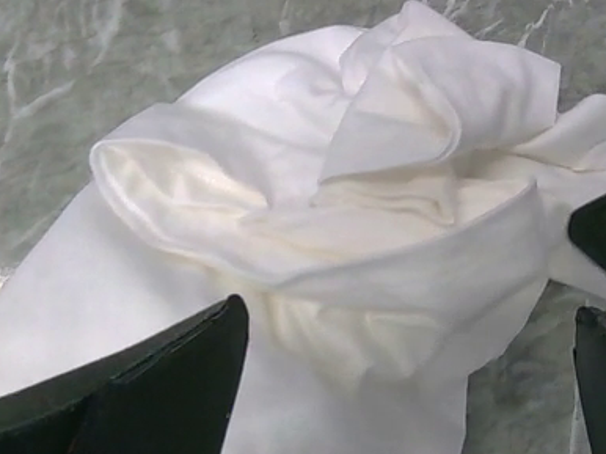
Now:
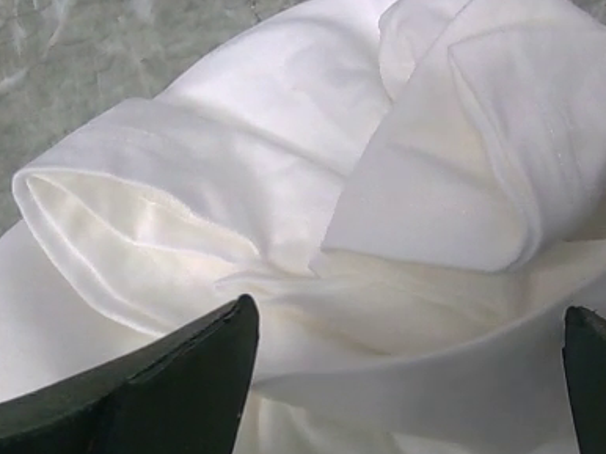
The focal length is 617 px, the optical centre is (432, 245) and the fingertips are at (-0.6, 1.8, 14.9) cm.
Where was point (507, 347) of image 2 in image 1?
[453, 247]
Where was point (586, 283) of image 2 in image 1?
[505, 205]
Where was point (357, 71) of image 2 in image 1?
[326, 89]
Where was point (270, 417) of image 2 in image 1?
[284, 313]
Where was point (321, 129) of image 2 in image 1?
[301, 127]
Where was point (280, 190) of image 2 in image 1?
[276, 167]
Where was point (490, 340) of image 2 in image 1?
[439, 241]
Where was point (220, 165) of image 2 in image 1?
[235, 146]
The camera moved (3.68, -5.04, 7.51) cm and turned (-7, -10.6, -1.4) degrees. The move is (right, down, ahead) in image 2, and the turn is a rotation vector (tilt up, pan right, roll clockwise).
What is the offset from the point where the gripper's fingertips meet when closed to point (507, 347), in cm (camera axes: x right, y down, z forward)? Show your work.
Same point in image 1: (453, 247)
Lens distortion: small
With the camera's turn undone = (453, 247) rotated by (7, 10.6, 1.4) degrees = (571, 172)
Shift in y = 172 − 347 = -175 px
Pixels from centre = 172 − 245 = -73 px
Depth = (focal length × move down − pixels from centre × move ahead) / shift = (617 × (-5.04) − (-73) × 7.51) / (-175) = (-3109.68 − (-548.23)) / (-175) = -2561.45 / (-175) = 14.6 cm
Right of the camera = (x − centre x) × depth / focal length = (507 − 432) × 14.6 / 617 = 1.8 cm
Down from the camera = (y − centre y) × depth / focal length = (347 − 245) × 14.6 / 617 = 2.4 cm
From the fingertips = (right, down, depth) − fingertips = (1.8, 2.4, 14.6) − (-0.6, 1.8, 14.9) = (2.4, 0.6, -0.3) cm
Between the fingers? maybe
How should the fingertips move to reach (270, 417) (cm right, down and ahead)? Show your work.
Same point in image 1: (284, 313)
Lens distortion: small
With the camera's turn undone = (284, 313) rotated by (7, 10.6, 1.4) degrees = (401, 234)
Shift in y = 234 − 417 = -183 px
Pixels from centre = 234 − 245 = -11 px
Depth = (focal length × move down − pixels from centre × move ahead) / shift = (617 × (-5.04) − (-11) × 7.51) / (-183) = (-3109.68 − (-82.61)) / (-183) = -3027.07 / (-183) = 16.5 cm
Right of the camera = (x − centre x) × depth / focal length = (270 − 432) × 16.5 / 617 = -4.3 cm
Down from the camera = (y − centre y) × depth / focal length = (417 − 245) × 16.5 / 617 = 4.6 cm
From the fingertips = (right, down, depth) − fingertips = (-4.3, 4.6, 16.5) − (-0.6, 1.8, 14.9) = (-3.7, 2.8, 1.6) cm
Between the fingers? no
